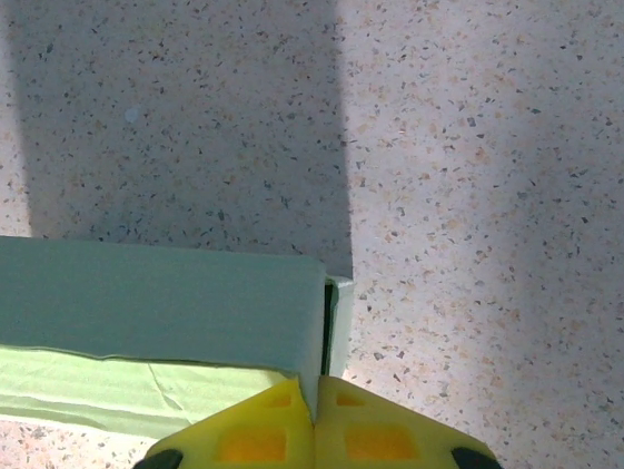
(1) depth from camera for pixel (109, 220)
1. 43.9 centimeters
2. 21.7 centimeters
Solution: 2. 21.7 centimeters
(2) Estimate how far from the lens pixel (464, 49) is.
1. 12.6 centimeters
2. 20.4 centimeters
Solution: 2. 20.4 centimeters
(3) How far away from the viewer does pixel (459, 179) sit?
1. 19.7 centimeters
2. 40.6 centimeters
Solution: 1. 19.7 centimeters
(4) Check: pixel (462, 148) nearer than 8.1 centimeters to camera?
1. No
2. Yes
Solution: 1. No
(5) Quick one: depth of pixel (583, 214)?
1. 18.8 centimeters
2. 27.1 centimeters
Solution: 1. 18.8 centimeters
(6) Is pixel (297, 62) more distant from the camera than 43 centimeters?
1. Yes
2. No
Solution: 2. No
